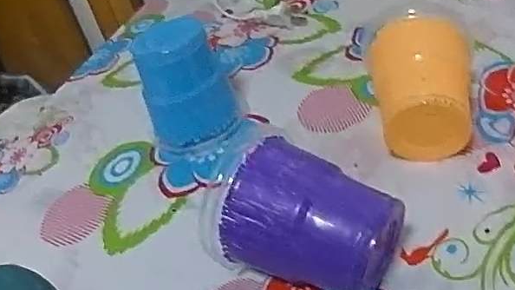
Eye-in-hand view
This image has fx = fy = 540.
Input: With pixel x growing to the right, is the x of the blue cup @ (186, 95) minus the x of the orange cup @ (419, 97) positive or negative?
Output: negative
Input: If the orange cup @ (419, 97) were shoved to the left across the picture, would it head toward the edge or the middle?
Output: the middle
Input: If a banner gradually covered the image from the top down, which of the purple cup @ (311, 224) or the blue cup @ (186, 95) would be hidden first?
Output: the blue cup
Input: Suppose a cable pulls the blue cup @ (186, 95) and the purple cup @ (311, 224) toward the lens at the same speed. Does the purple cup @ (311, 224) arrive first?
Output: yes
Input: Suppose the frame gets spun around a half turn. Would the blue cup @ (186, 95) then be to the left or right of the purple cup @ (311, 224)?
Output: right
